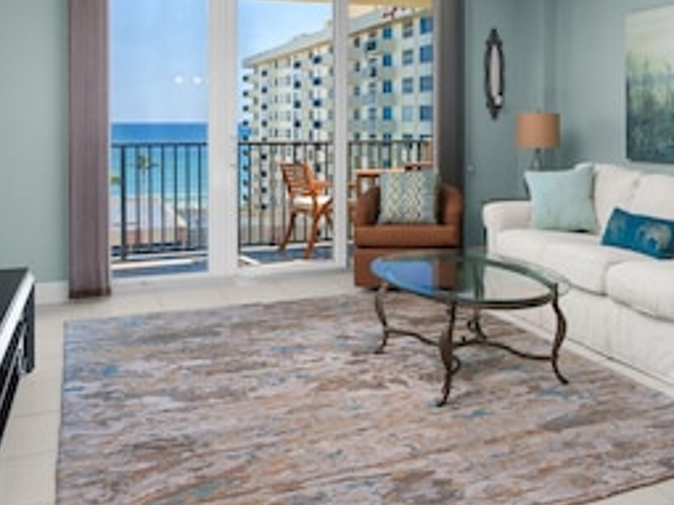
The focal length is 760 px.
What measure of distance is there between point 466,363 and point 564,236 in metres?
1.38

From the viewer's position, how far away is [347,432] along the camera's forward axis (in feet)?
10.4

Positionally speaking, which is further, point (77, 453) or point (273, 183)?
point (273, 183)

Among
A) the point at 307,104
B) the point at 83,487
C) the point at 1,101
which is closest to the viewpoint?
the point at 83,487

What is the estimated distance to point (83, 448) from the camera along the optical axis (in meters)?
3.19

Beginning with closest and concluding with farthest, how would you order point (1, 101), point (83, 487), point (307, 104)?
point (83, 487), point (1, 101), point (307, 104)

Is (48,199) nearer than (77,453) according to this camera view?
No

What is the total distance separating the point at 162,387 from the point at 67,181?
224 centimetres

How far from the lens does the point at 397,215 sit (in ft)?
18.3

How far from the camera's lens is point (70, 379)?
13.0 feet

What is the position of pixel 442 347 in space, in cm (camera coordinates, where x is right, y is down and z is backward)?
(48, 40, -340)

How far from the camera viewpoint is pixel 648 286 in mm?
3546

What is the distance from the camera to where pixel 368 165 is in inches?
277

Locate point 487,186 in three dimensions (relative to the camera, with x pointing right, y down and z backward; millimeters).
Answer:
(1329, -586, -6536)

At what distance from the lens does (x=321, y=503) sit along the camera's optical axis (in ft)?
8.74

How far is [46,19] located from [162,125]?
1.05 meters

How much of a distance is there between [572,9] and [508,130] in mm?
1191

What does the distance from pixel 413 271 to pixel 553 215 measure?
158 cm

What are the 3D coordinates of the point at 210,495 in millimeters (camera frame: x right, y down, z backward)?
(-392, 773, -2759)

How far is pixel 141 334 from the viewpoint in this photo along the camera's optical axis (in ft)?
15.2

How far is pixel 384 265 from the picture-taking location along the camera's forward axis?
13.3 ft

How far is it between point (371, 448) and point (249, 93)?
11.3 feet

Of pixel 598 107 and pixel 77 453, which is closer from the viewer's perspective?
pixel 77 453
